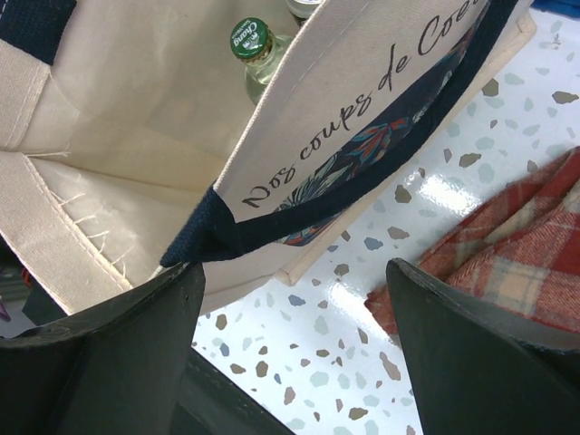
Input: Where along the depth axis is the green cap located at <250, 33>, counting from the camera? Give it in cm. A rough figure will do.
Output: 22 centimetres.
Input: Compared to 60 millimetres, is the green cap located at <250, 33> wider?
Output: No.
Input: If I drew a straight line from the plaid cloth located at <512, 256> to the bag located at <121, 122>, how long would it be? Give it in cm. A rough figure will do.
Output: 31 centimetres.
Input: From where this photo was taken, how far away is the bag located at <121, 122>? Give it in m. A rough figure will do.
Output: 0.25 metres.
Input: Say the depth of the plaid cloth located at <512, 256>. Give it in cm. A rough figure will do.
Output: 28 centimetres.
